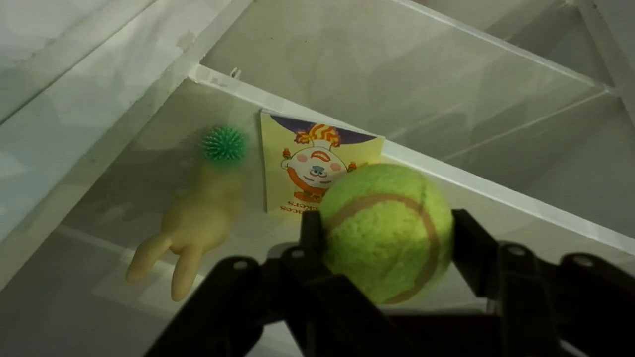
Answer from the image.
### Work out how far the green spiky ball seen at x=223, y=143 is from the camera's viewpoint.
approx. 304 mm

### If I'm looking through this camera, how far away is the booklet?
approx. 314 mm

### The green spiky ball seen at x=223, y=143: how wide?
approx. 36 mm

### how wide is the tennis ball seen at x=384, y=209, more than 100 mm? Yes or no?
no

